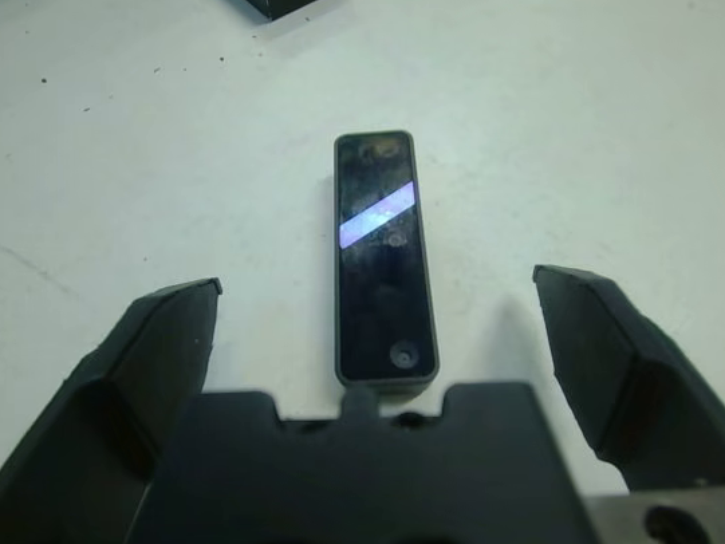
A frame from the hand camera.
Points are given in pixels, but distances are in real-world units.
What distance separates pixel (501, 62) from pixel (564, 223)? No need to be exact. 9 centimeters
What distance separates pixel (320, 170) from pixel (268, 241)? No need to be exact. 4 centimeters
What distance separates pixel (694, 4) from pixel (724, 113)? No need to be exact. 8 centimeters
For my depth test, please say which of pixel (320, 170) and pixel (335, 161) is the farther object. pixel (320, 170)
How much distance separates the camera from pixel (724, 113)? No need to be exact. 16 centimeters
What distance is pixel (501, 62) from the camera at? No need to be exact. 18 centimeters
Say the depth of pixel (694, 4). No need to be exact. 19 centimeters
